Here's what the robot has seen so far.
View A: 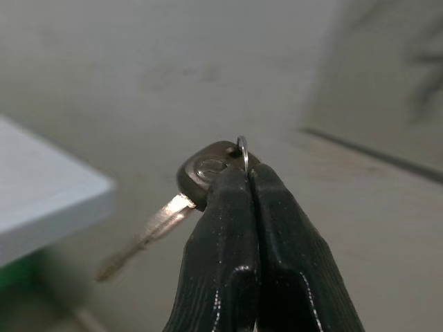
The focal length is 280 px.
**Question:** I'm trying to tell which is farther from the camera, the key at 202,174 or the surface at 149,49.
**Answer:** the surface at 149,49

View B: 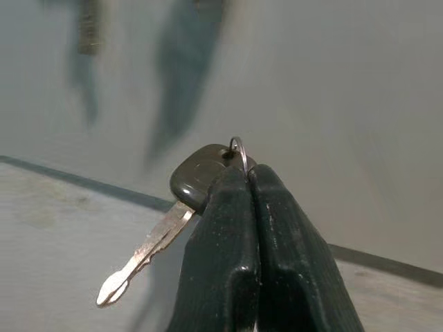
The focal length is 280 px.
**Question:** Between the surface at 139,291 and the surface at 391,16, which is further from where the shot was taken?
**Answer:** the surface at 139,291

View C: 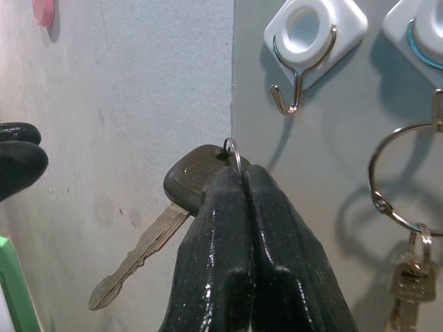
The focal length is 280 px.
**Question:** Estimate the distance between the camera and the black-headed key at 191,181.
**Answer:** 10.5 cm

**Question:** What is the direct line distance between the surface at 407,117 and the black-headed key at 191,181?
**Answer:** 8.5 cm

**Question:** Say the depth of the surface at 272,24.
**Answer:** 13.5 cm

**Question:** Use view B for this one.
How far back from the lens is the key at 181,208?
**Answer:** 10.4 cm

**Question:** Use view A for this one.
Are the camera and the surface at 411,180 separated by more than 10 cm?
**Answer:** yes

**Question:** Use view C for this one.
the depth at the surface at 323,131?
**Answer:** 13.1 cm

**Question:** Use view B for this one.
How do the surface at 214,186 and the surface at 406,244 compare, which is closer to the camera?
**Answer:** the surface at 214,186

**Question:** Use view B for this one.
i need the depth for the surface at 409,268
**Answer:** 11.7 cm

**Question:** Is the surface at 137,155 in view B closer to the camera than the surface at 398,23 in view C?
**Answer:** no

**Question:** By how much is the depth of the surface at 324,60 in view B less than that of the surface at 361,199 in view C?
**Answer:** 2.4 cm

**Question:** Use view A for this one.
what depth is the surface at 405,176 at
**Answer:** 29.4 cm

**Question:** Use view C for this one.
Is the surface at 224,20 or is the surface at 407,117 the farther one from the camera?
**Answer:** the surface at 224,20

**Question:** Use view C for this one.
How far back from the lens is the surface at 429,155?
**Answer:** 10.2 cm

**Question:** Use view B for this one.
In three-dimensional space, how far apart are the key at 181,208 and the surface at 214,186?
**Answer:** 2.5 cm

